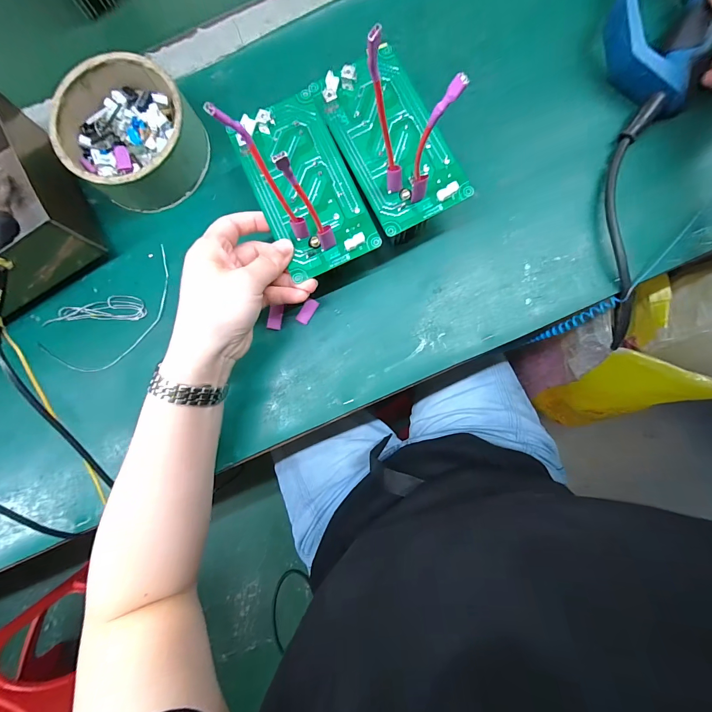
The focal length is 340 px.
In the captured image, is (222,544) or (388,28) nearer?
(388,28)

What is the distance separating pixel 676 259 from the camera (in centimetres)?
31.4

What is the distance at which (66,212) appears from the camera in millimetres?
300

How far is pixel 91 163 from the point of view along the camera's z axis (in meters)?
0.321

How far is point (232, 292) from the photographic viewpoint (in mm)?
235

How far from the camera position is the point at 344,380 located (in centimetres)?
32.1

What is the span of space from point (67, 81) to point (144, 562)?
41.8 centimetres

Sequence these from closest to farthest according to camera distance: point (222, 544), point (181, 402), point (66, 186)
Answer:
point (181, 402), point (66, 186), point (222, 544)

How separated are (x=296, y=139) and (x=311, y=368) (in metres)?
0.200

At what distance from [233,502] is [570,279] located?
3.694 ft

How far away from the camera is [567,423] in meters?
0.752

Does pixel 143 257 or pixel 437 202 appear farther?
pixel 143 257

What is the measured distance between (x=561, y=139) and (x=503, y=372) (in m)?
0.314

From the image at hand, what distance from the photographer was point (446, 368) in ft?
1.036

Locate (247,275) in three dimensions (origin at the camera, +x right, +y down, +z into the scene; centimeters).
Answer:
(-7.7, -5.7, 23.9)

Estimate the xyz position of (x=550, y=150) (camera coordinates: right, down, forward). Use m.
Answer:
(0.194, -0.204, 0.337)

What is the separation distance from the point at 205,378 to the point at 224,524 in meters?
1.039

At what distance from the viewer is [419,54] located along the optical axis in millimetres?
348

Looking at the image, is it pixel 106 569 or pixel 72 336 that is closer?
pixel 106 569

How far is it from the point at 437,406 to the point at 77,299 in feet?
1.560

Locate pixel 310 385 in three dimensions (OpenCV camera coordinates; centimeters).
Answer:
(-4.3, 2.8, 32.2)

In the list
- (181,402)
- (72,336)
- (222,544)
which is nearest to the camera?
(181,402)

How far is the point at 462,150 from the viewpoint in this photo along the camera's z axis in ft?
1.105
